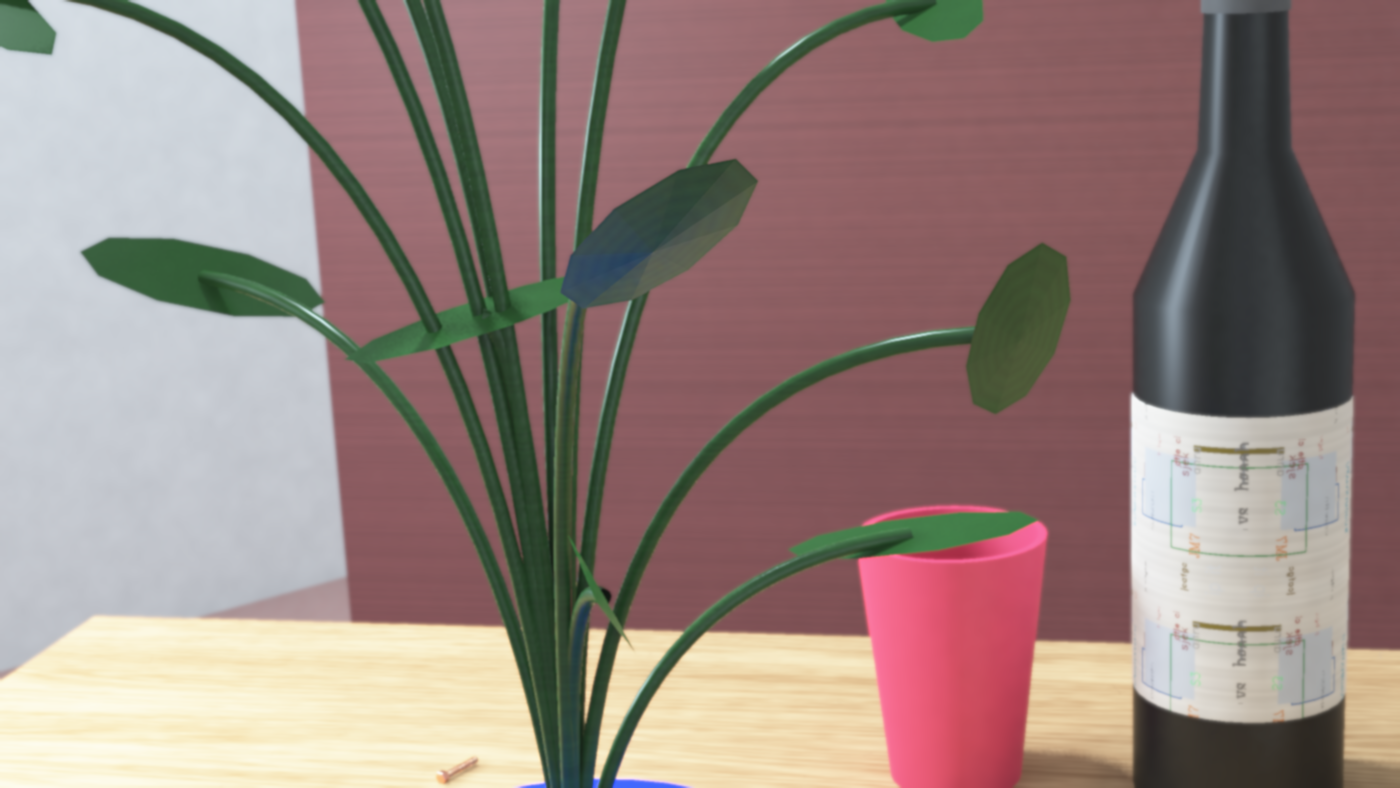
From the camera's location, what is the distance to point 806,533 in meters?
1.30

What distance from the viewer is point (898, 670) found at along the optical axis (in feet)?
2.49

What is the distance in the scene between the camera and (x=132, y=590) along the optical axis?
3689 millimetres

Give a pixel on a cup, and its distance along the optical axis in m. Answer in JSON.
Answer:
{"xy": [955, 654], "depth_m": 0.747}

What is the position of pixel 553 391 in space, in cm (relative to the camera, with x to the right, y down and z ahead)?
(-3.5, -0.1, 48.7)

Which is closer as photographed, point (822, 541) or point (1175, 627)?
point (822, 541)

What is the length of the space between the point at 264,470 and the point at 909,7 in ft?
11.32

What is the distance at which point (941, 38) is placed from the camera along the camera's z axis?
1.557ft

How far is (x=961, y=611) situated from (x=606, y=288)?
1.386 feet

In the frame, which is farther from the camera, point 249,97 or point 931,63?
point 249,97

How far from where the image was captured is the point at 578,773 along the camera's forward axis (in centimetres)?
49.9

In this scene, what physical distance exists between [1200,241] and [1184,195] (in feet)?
0.07

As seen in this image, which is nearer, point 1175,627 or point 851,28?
point 851,28

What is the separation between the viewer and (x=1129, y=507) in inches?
49.47

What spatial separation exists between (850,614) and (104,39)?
257.2 cm

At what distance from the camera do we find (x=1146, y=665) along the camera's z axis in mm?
746

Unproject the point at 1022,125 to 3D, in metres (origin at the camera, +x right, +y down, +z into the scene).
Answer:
(0.190, -0.158, 1.217)

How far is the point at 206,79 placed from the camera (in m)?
3.64
